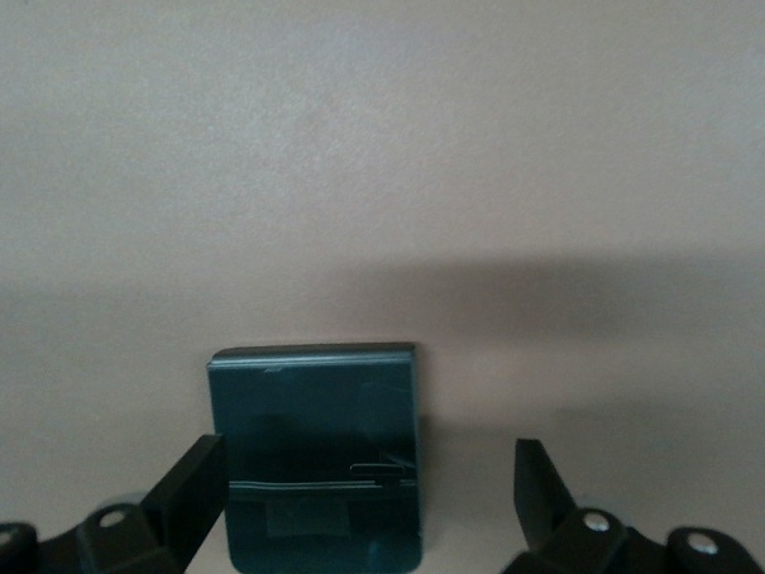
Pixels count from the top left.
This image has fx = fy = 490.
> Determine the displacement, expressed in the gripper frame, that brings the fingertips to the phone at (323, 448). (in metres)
left 0.018, up 0.000, forward 0.002
